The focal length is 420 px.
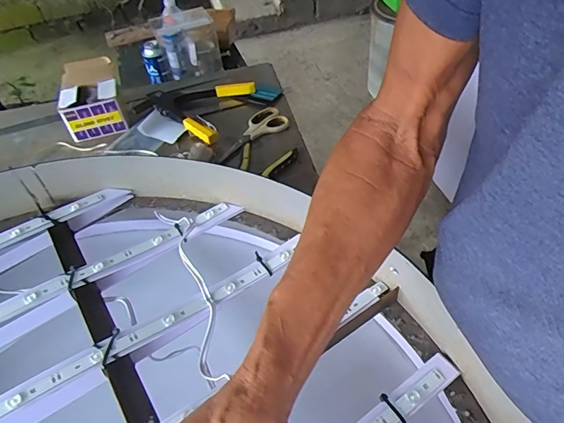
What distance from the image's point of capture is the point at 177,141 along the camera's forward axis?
0.838 metres

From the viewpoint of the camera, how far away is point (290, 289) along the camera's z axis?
0.966ft

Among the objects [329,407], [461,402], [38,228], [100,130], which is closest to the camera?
[461,402]

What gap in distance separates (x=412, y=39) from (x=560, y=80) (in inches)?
4.50

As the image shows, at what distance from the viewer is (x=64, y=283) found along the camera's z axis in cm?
48.8

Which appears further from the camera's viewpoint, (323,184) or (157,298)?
(157,298)

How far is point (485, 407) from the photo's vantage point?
15.08 inches

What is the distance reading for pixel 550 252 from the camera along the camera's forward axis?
0.241 meters

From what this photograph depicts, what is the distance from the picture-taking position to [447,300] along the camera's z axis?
0.356 m

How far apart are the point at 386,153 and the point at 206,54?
1074 mm

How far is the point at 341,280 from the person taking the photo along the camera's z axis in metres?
0.306

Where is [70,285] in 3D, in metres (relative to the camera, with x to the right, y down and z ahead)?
(-0.247, 0.086, 0.489)

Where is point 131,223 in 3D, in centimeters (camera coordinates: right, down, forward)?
(-24.3, 1.9, 67.6)

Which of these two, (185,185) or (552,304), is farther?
(185,185)

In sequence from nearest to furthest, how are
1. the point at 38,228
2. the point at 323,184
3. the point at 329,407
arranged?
the point at 323,184 → the point at 329,407 → the point at 38,228

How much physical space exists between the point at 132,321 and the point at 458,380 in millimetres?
359

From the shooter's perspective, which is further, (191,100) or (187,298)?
(191,100)

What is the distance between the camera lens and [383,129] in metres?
0.337

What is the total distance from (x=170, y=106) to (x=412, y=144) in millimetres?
687

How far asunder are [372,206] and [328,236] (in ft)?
0.145

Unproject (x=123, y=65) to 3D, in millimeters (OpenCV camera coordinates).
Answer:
(-545, -502, 1442)

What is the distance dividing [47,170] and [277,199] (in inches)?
12.75

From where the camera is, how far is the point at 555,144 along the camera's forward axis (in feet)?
0.664
